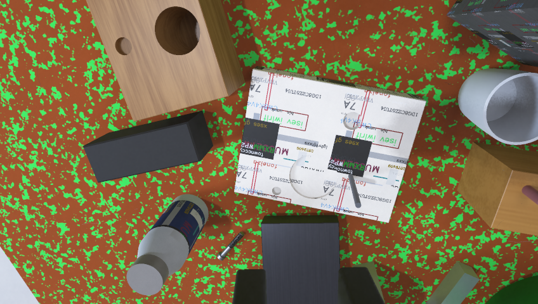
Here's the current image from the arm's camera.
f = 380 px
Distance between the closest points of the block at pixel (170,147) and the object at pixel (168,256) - 46 millimeters
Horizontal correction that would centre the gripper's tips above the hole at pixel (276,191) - 76 millimeters
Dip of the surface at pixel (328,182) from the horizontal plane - 0 degrees
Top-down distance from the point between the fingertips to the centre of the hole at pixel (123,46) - 154 millimeters
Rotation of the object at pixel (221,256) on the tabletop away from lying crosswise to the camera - 51 degrees
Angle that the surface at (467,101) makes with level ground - 86 degrees
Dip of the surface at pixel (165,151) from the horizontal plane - 0 degrees
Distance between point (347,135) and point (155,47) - 176 millimeters
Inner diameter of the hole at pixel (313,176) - 45 millimeters
